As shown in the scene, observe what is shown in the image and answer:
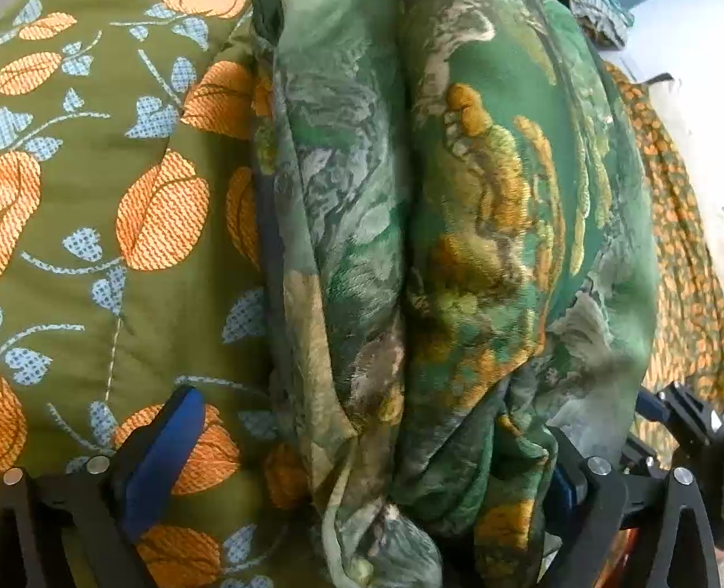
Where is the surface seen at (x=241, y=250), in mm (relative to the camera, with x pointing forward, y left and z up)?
(107, 39, 14)

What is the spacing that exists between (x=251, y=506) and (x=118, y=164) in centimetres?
11.6

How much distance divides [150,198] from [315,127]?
5.9cm

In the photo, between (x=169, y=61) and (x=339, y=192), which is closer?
(x=339, y=192)

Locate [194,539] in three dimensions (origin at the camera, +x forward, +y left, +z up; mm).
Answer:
(75, 47, -72)

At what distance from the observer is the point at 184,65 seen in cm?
10.4

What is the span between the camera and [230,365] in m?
0.097

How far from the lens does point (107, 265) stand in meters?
0.081

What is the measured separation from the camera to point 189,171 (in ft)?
0.332

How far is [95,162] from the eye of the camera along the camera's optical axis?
82mm

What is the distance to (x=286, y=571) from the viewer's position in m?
0.086

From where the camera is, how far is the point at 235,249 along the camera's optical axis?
0.106m

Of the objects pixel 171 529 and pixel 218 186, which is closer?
pixel 171 529

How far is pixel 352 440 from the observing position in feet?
0.257

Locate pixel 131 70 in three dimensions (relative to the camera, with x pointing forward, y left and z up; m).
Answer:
(0.092, 0.087, 0.087)

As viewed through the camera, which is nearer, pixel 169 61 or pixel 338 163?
pixel 338 163

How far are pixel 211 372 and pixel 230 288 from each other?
2.6 centimetres

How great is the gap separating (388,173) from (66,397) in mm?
101

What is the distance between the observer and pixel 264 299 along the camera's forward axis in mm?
107

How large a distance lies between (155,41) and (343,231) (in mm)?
125

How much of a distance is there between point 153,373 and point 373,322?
6.2 cm
